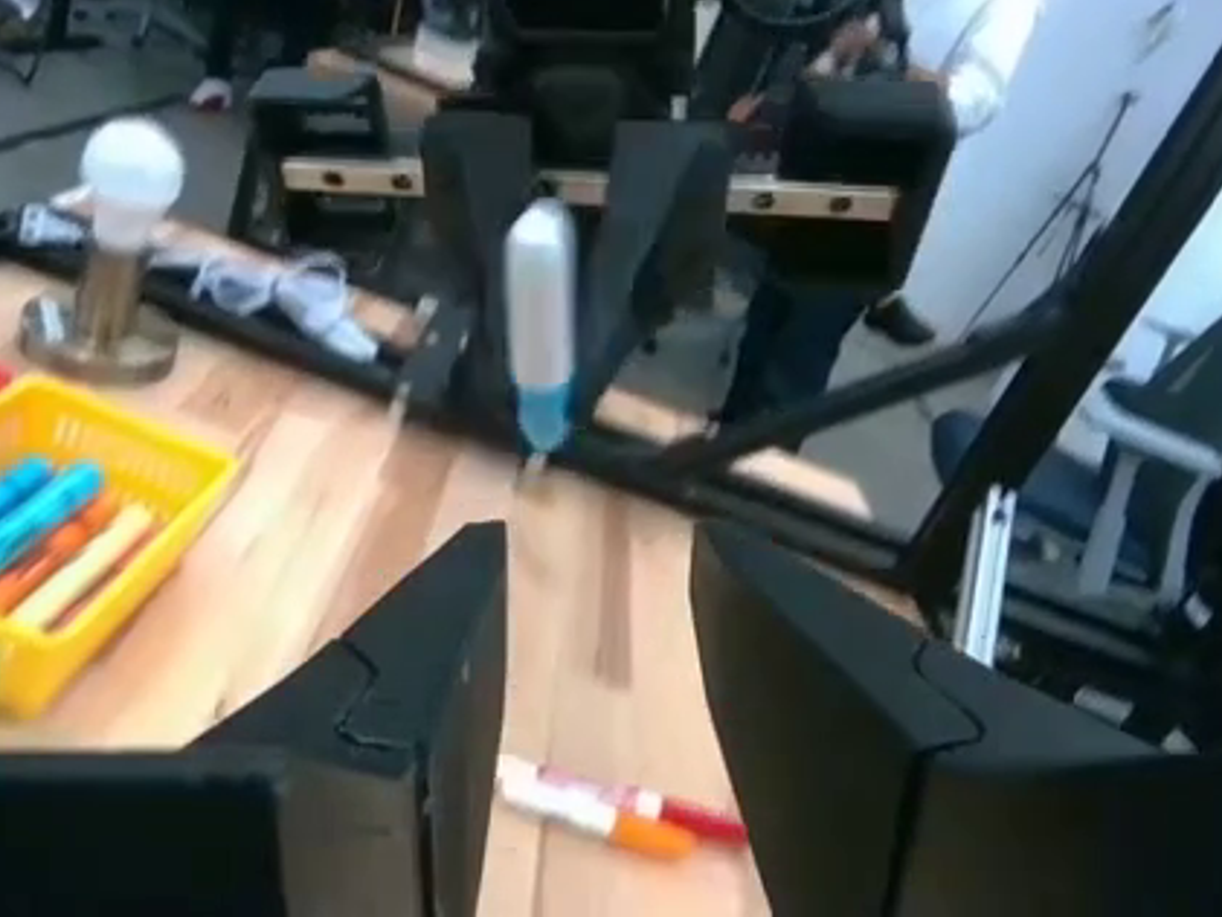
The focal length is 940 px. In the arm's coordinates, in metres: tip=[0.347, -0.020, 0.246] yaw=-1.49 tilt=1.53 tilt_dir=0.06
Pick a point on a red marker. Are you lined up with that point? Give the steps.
Red marker: at (674, 811)
Spot straight below the gripper: below the image
Offset right in the image ~ 0.140 m
Offset up in the image ~ 0.227 m
Image right, in the arm's axes = (cos(yaw), sin(yaw)) = (cos(-1.49), sin(-1.49)) = (0.081, -0.997)
Image up, in the arm's axes = (-sin(yaw), cos(yaw)) = (0.997, 0.081)
Move = offset right * image right + offset up * image up = 0.140 * (0.081, -0.997) + 0.227 * (0.997, 0.081) = (0.238, -0.121) m
New position = tip + move = (0.347, -0.020) + (0.238, -0.121) = (0.585, -0.141) m
Distance to move = sqrt(0.238**2 + (-0.121)**2) = 0.267 m
Lined up (within 0.02 m)? 0.267 >= 0.02, so no
